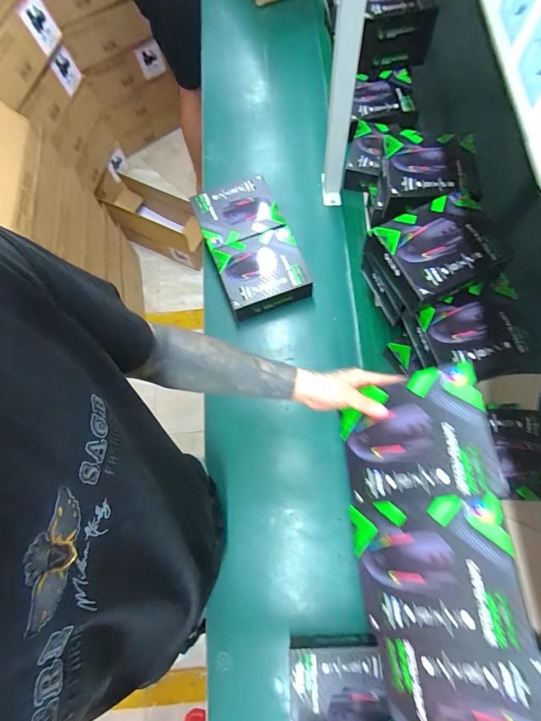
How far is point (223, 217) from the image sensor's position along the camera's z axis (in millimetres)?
804

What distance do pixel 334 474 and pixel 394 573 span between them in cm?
27.0

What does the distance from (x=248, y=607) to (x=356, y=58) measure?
1.346 meters

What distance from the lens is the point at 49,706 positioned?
0.181 m

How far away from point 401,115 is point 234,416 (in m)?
0.878

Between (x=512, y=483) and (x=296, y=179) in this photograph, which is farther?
(x=296, y=179)

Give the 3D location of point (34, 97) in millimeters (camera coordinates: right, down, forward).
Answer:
(-709, -780, 1190)

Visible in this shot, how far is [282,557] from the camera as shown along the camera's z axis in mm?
571

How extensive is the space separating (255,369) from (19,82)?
1.296 meters

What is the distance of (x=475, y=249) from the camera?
0.537 m

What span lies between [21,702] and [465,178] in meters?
0.886

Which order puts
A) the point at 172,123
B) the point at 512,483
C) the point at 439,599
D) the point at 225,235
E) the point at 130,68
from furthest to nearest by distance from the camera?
the point at 172,123, the point at 130,68, the point at 225,235, the point at 512,483, the point at 439,599

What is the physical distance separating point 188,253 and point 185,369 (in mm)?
1240

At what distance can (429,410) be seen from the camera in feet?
1.271

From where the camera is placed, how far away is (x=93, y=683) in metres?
0.221

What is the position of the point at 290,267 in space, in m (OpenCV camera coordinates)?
(0.050, -0.190, 0.736)

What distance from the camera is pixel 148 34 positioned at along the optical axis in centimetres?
156.9

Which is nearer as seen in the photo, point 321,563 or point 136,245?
point 321,563

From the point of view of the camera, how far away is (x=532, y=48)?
6.57 inches

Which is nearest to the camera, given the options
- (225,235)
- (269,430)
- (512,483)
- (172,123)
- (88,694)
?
(88,694)

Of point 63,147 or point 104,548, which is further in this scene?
point 63,147

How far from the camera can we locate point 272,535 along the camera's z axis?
0.585 metres

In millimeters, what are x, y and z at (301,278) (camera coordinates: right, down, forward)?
(72, -164, 722)
